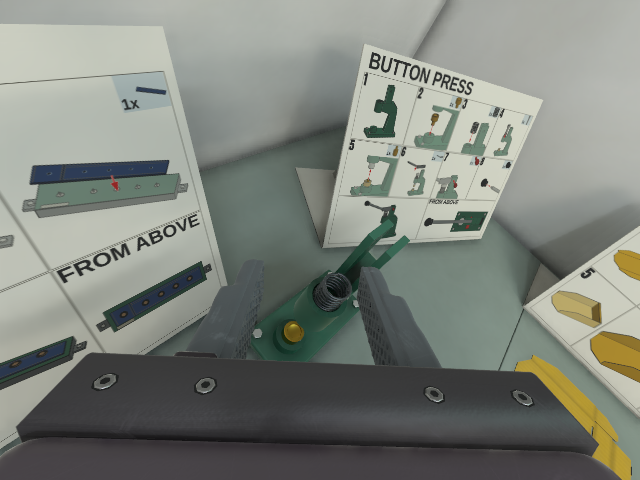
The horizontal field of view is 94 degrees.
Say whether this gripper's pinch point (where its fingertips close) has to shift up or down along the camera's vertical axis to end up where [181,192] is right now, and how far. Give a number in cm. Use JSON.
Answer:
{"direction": "up", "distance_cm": 6.9}

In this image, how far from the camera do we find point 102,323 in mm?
287

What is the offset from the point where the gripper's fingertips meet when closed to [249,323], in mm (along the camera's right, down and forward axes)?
(-24, 12, -43)

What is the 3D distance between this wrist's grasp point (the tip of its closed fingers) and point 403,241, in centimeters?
13.7

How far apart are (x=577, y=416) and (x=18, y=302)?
0.782 metres

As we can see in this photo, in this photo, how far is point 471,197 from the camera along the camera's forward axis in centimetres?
62.1

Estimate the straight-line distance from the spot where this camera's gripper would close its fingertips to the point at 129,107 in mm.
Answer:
213

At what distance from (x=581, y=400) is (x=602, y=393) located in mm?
77

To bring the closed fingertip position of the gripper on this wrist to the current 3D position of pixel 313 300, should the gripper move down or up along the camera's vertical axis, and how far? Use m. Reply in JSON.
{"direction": "down", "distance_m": 0.035}

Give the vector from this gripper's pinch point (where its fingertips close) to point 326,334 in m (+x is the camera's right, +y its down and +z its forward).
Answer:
(0.014, 0.110, 0.254)

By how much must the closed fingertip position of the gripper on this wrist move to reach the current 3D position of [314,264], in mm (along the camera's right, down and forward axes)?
(-5, 19, 332)

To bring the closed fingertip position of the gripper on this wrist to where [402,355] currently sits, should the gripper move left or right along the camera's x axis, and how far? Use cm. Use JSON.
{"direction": "right", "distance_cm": 3.1}

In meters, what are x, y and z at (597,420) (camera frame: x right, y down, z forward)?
(0.492, 0.320, 0.532)

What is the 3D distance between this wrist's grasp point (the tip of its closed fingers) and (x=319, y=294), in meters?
0.115

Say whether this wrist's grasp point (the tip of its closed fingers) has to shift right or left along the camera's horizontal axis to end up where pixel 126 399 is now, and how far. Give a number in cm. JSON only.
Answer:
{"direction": "left", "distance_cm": 3.4}

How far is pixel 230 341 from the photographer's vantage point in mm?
97

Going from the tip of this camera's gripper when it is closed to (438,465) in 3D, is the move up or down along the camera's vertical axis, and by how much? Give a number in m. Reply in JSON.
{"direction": "down", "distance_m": 0.018}

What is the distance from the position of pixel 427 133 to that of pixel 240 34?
0.314 meters

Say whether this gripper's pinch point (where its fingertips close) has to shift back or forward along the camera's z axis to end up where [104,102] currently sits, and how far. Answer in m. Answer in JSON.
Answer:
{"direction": "forward", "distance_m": 0.067}

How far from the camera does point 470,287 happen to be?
0.605m
